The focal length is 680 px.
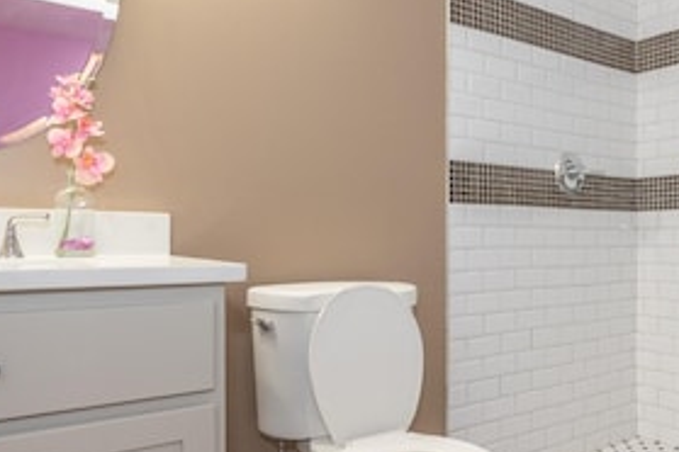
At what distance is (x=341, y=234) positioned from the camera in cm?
208

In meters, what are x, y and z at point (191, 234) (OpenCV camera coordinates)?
(-0.35, 0.02, 1.87)

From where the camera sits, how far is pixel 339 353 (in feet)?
5.77

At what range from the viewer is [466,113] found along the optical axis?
7.50 feet

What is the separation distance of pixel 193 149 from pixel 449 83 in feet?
2.80

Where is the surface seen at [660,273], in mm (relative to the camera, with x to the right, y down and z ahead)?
(1301, 195, 2567)

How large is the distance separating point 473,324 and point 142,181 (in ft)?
3.66

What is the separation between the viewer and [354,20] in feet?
6.90

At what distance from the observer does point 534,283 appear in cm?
242

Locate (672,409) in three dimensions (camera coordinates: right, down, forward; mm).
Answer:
(1328, 744, 2510)

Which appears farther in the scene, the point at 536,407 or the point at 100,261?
the point at 536,407

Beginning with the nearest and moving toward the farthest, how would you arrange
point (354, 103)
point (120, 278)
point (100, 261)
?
1. point (120, 278)
2. point (100, 261)
3. point (354, 103)

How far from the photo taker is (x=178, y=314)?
53.6 inches

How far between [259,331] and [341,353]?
23 centimetres

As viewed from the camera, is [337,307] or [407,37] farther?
[407,37]

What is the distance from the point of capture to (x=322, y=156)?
2.05 metres

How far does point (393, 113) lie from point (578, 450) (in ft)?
4.82

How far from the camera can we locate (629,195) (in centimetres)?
266

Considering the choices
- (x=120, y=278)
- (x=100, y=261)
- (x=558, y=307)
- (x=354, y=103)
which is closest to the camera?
(x=120, y=278)

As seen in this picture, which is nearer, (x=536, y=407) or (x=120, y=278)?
(x=120, y=278)

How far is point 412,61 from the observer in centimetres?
219

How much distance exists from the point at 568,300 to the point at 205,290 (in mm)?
1572

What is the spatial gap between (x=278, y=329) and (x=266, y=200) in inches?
14.6
